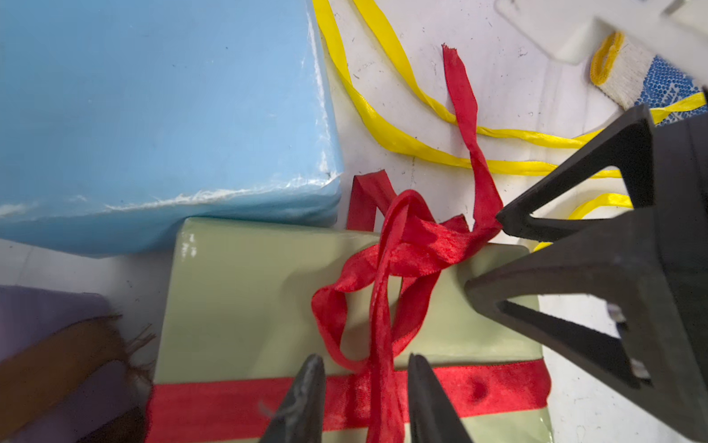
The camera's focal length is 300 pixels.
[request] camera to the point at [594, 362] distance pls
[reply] 10.4 centimetres
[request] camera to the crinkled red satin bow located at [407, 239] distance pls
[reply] 13.4 centimetres
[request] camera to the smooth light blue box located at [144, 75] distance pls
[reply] 12.7 centimetres
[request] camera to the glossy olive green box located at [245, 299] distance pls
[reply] 13.3 centimetres
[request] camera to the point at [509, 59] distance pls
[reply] 24.9 centimetres
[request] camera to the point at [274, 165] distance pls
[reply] 12.9 centimetres
